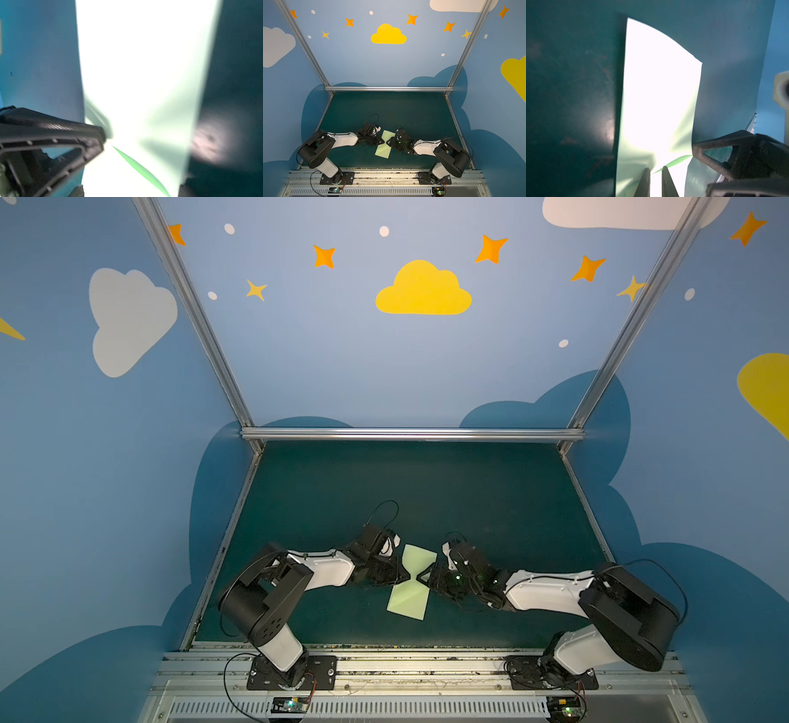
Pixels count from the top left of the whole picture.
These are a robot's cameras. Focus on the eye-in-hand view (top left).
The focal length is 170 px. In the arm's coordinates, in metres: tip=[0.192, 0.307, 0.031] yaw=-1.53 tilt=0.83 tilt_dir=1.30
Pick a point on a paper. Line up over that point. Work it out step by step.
Paper: pixel (147, 64)
Going straight down, the gripper lands at: (152, 176)
Gap right in the picture ≈ -0.003 m
Gap up in the picture ≈ 0.067 m
Picture right, in the arm's axes = (cos(yaw), sin(yaw)) = (cos(-1.53), sin(-1.53)) = (0.041, -0.999)
Picture up, in the arm's axes = (-sin(yaw), cos(yaw)) = (0.999, 0.041)
Move = gap right · picture right + gap up · picture up = -0.003 · (0.041, -0.999) + 0.067 · (0.999, 0.041) = (0.067, 0.006) m
New position = tip + move = (0.192, 0.307) + (0.067, 0.006) = (0.259, 0.313) m
Distance to move = √(0.067² + 0.006²) = 0.067 m
Lined up to begin with (within 0.02 m)? 0.067 ≥ 0.02, so no
